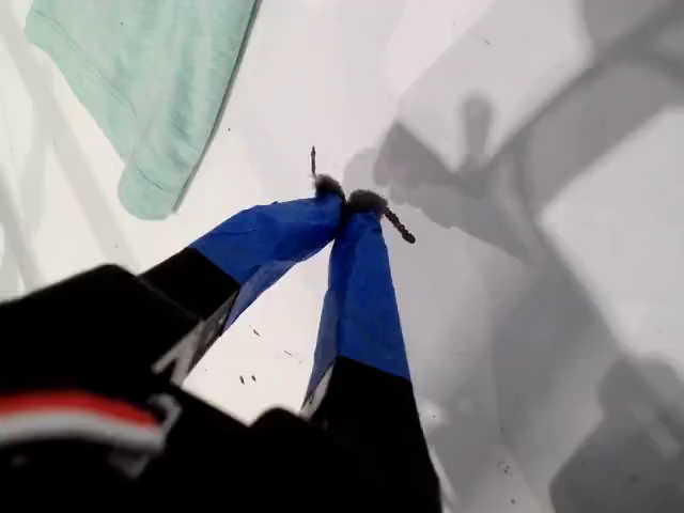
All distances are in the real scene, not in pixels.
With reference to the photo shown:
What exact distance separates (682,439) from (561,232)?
2.59 inches

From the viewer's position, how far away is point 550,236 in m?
0.155

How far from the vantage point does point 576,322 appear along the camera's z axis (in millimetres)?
157

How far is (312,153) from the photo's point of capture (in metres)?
0.207

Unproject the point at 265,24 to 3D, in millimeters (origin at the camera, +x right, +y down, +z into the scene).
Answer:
(-29, -93, 210)

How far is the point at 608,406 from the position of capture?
15.7 centimetres

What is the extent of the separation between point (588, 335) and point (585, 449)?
1.48 inches

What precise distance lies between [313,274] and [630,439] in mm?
126

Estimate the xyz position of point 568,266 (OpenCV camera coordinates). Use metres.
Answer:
(0.067, 0.003, 0.154)

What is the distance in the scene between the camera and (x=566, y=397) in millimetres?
164

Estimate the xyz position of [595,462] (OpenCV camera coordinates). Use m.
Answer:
(0.079, 0.063, 0.163)

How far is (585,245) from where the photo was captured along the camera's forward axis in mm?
150

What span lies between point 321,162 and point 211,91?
2.72 inches

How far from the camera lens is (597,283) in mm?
150

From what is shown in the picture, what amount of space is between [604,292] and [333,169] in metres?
0.103

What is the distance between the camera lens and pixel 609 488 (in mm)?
162

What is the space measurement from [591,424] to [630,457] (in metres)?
0.013

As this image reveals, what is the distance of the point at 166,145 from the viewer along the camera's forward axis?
0.261m
